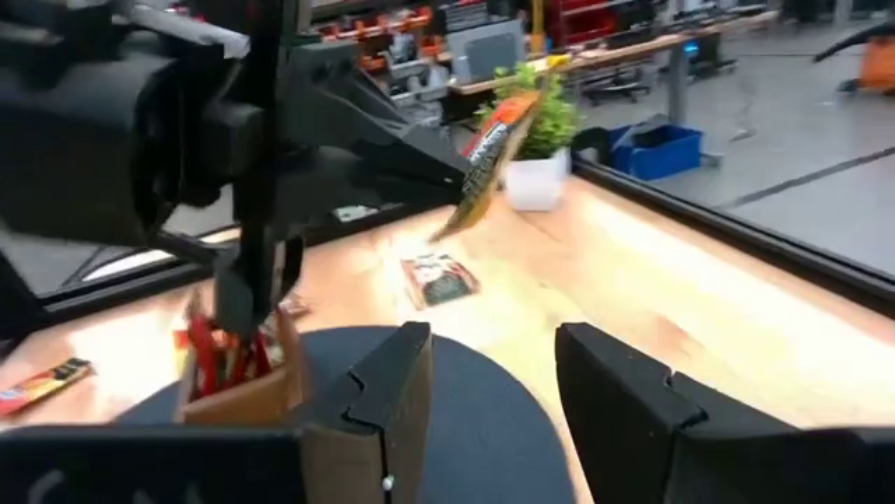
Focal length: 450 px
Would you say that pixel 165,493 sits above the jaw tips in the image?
no
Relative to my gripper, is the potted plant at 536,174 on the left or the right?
right
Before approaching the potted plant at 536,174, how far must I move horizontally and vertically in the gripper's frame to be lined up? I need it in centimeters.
right 8.9 cm and down 4.2 cm
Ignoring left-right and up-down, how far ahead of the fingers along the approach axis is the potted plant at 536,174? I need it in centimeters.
around 42.8 cm
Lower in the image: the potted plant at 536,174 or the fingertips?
the fingertips
